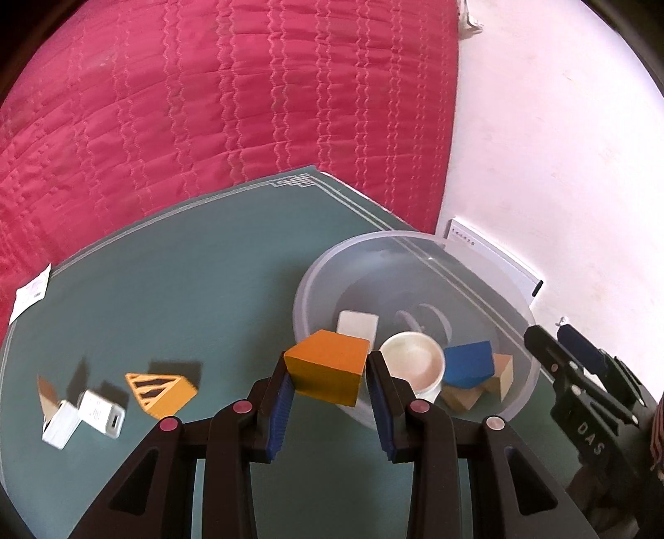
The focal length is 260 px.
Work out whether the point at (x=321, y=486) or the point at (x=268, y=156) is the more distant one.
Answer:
The point at (x=268, y=156).
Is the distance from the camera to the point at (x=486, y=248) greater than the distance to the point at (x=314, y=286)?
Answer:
Yes.
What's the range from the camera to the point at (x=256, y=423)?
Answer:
7.4 centimetres.
